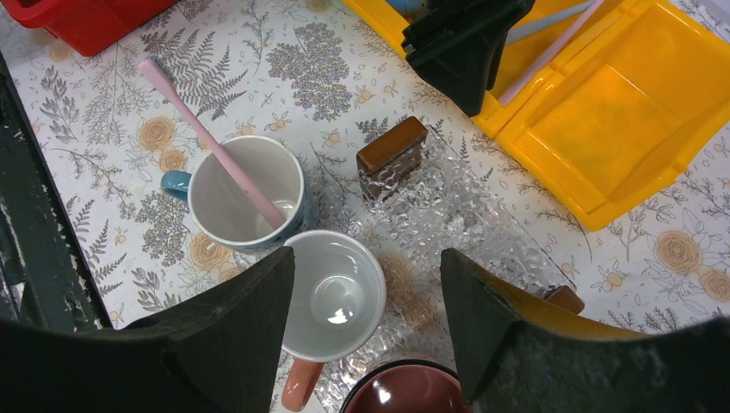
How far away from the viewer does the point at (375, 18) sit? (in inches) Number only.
15.2
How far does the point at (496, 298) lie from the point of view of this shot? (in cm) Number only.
9.2
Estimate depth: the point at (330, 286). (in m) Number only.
0.340
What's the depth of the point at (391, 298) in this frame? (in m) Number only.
0.338
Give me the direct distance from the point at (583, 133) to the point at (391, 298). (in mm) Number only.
256
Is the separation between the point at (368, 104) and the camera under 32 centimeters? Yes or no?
No
